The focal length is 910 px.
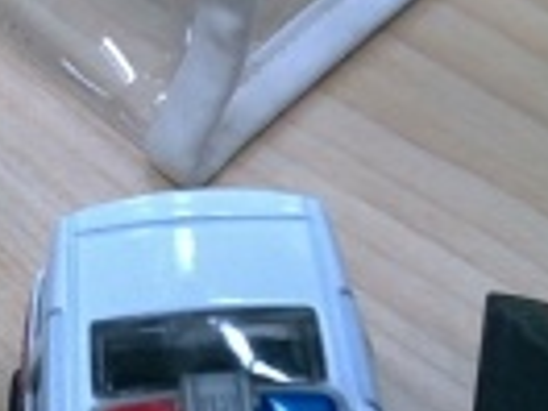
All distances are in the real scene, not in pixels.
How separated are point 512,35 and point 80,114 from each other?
78 millimetres

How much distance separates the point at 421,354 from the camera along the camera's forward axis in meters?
0.13

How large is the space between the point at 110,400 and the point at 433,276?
2.60 inches

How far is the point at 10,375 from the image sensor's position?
0.394 ft

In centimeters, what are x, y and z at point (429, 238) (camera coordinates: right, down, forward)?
(2.3, 0.5, 14.1)

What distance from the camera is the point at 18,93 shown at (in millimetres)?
153

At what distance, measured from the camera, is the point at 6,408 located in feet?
0.37

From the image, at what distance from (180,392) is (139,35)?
9.2cm

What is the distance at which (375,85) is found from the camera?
0.526 feet

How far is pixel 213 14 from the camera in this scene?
130 mm

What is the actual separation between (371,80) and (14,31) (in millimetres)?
64

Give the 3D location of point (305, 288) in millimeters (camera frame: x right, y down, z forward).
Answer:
(3, 9, 97)

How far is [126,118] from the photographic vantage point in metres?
0.15

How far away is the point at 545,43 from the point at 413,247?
2.08 inches

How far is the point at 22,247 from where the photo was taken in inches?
5.25

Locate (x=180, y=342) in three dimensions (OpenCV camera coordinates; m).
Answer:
(-0.010, 0.014, 0.091)

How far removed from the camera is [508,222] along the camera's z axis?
0.14 meters
